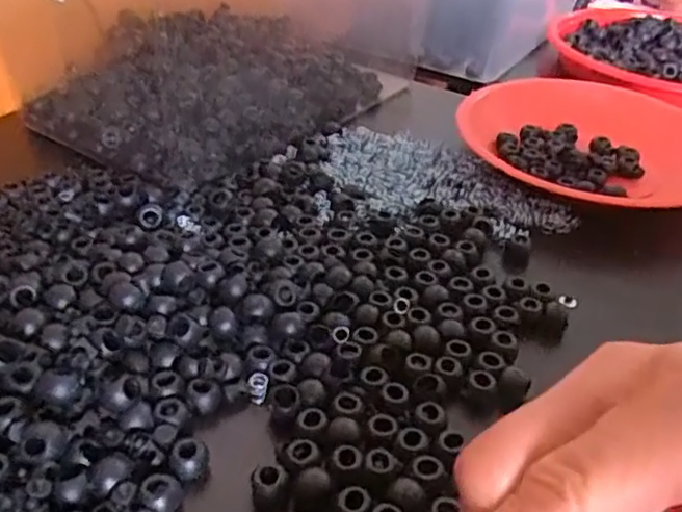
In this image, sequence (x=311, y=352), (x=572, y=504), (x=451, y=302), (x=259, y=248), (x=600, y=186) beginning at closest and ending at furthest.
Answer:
(x=572, y=504)
(x=311, y=352)
(x=451, y=302)
(x=259, y=248)
(x=600, y=186)

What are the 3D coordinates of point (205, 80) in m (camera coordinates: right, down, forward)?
(-0.099, -0.128, 0.493)

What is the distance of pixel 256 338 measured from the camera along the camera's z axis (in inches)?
12.31

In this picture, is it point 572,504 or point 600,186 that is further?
point 600,186

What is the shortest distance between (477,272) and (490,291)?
0.054 feet

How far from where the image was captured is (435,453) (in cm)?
26.6

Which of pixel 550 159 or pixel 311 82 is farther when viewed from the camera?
pixel 311 82

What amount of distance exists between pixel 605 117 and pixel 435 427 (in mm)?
340

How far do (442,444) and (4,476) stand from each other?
0.533 ft

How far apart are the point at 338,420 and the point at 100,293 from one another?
125mm

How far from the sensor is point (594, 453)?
15.0 centimetres

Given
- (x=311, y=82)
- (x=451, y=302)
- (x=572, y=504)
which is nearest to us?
(x=572, y=504)

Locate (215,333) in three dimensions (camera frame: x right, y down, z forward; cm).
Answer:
(-5.8, 3.6, 31.3)

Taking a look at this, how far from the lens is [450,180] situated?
1.476ft

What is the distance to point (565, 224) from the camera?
416 millimetres

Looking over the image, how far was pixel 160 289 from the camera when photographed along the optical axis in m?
0.33

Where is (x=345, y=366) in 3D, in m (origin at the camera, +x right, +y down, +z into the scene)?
(0.002, 0.050, 0.301)

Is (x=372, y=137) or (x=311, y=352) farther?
(x=372, y=137)

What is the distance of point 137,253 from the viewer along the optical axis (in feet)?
1.13

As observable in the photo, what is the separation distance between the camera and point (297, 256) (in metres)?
0.36

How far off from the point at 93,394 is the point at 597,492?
0.20 m

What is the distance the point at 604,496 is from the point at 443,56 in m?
0.59

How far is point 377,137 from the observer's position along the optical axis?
1.620 feet
